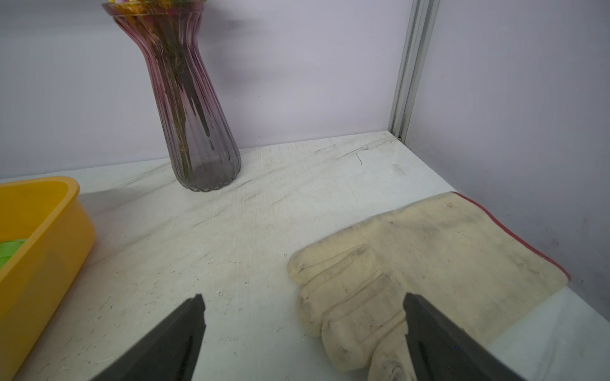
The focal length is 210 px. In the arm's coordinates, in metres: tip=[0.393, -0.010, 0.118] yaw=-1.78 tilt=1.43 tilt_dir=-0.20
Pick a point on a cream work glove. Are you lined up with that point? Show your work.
Cream work glove: at (429, 250)
Going straight down, the gripper lands: below the picture
Offset right in the picture ≈ 0.132 m
Offset up in the picture ≈ 0.105 m
Picture right, in the arm's axes = (cos(yaw), sin(yaw)) = (cos(-1.78), sin(-1.78)) = (-0.208, -0.978)
Picture up, in the arm's axes = (-sin(yaw), cos(yaw)) = (0.978, -0.208)
Move = offset right × picture right + offset up × picture up = 0.132 × (-0.208, -0.978) + 0.105 × (0.978, -0.208) = (0.075, -0.151) m
Target = tip + move = (0.393, -0.010) + (0.075, -0.151) = (0.468, -0.161) m
Length of the move = √(0.075² + (-0.151)²) = 0.169 m
Lined up (within 0.02 m)? 0.169 ≥ 0.02, so no
